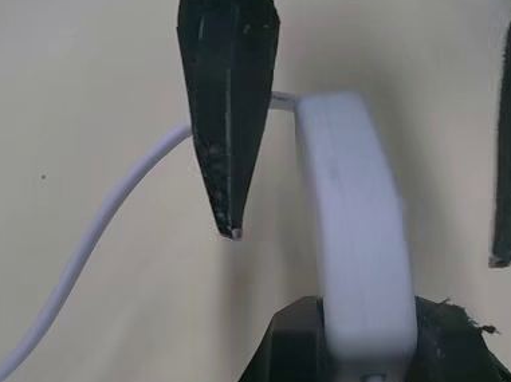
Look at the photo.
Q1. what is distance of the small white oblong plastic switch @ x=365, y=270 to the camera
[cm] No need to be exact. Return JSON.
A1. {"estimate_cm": 8}

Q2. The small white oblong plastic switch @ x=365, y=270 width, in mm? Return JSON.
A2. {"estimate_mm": 13}

